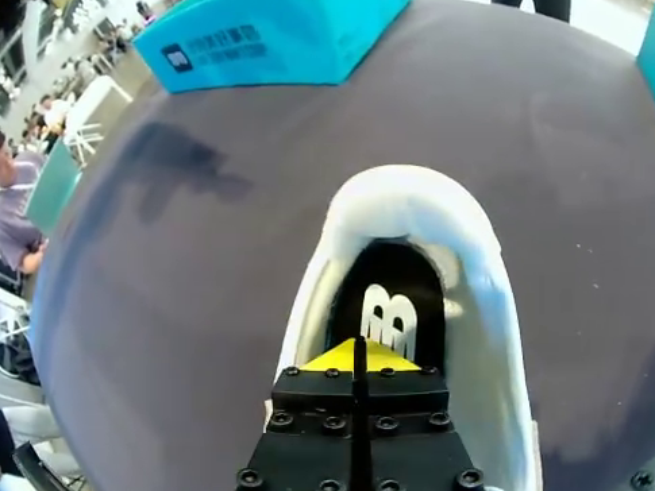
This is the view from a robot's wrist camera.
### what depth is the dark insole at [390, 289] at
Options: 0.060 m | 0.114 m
0.114 m

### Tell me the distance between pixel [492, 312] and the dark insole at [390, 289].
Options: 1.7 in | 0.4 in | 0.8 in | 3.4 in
1.7 in

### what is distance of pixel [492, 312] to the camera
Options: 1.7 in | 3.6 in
3.6 in

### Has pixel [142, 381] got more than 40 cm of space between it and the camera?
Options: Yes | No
No

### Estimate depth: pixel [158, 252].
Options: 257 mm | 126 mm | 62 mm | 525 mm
257 mm

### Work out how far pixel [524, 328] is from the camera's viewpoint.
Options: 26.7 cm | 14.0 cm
14.0 cm

